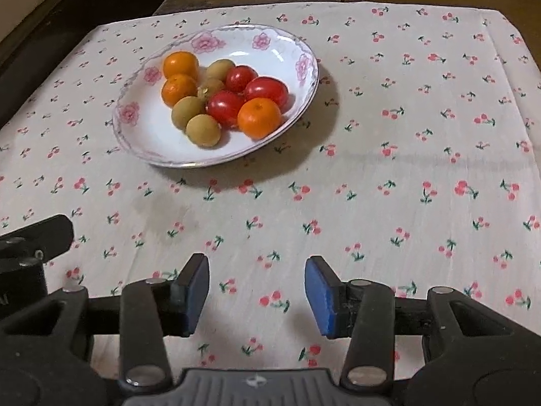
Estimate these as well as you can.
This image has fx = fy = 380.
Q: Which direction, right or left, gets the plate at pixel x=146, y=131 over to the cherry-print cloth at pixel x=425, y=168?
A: Right.
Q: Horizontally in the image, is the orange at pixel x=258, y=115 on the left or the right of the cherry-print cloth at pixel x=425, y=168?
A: Left.
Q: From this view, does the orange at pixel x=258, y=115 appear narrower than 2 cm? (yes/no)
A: No.
